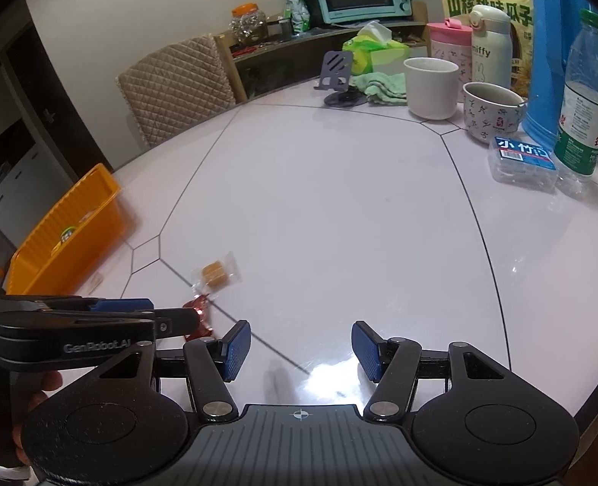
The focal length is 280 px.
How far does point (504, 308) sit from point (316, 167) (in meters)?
0.266

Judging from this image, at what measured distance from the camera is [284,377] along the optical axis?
0.192 meters

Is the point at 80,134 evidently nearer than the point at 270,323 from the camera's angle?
No

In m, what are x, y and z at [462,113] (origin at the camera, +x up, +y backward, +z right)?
(0.215, -0.375, 0.265)

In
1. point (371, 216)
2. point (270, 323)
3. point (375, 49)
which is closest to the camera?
point (270, 323)

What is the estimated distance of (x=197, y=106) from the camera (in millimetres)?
1038

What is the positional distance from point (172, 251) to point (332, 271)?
7.53 inches

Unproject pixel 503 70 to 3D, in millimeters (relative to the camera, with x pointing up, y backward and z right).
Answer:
(271, -290, 310)

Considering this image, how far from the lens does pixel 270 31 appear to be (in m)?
0.886

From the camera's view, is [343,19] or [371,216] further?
[343,19]

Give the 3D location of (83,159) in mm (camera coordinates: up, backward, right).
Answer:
(947, -2356, -2355)

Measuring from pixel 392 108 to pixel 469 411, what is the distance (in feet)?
1.552

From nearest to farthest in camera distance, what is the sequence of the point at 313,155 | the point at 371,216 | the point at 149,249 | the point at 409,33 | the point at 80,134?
the point at 371,216 → the point at 149,249 → the point at 313,155 → the point at 409,33 → the point at 80,134

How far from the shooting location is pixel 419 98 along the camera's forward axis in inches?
13.97

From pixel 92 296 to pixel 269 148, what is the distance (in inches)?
13.04

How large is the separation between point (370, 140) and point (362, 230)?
0.168 m

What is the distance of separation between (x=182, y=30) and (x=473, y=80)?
1.231m

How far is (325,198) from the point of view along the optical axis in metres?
0.307

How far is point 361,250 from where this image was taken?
9.88 inches

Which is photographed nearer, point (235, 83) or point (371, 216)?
point (371, 216)

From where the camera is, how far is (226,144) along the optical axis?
45.9 centimetres

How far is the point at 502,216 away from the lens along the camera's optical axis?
9.26 inches

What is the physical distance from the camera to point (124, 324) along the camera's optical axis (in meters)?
0.119
